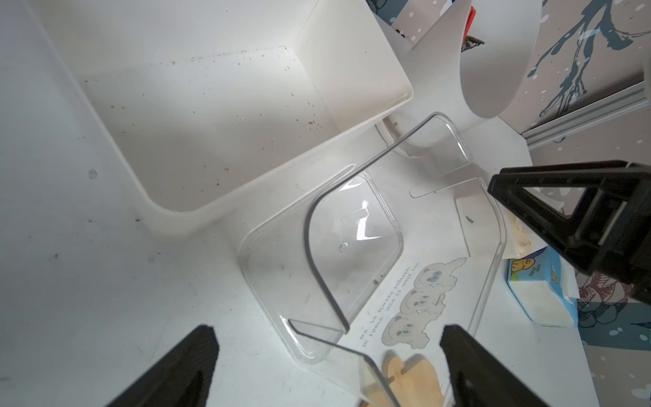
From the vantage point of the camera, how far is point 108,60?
170mm

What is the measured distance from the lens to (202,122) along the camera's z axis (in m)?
0.201

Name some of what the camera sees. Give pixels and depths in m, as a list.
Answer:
- tissue pack [542, 288]: 0.375 m

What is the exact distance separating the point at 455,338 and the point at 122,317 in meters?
0.175

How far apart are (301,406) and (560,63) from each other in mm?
801

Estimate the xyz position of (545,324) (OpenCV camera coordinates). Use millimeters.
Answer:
(377, 194, 423)

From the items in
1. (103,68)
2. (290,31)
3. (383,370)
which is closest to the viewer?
(103,68)

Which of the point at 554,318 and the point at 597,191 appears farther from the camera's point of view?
the point at 554,318

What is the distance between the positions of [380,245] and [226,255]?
159 millimetres

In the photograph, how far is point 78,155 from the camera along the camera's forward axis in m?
0.154

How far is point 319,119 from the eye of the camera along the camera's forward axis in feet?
0.895

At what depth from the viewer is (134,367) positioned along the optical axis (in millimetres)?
145

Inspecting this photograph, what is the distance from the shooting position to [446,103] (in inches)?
9.90

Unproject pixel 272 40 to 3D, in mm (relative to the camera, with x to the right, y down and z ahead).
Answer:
(-54, -157, 251)

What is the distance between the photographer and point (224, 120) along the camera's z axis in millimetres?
211

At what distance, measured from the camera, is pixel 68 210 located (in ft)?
0.479

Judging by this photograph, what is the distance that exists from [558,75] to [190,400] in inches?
33.91

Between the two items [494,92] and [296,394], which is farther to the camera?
[494,92]
